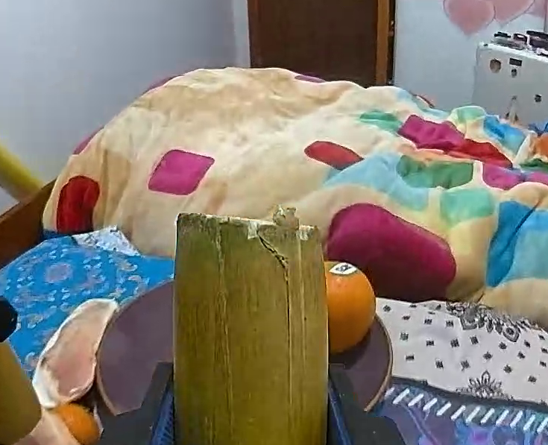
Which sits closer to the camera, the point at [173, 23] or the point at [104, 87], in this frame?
The closer one is the point at [104, 87].

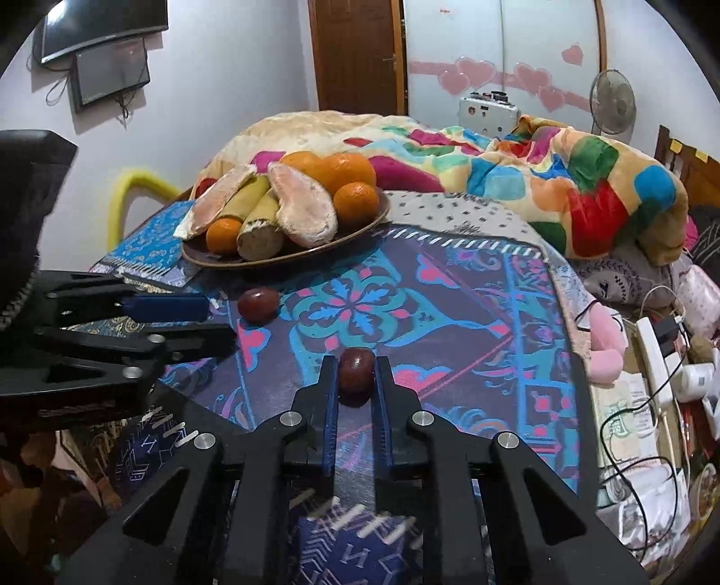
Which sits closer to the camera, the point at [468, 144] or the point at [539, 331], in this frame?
The closer one is the point at [539, 331].

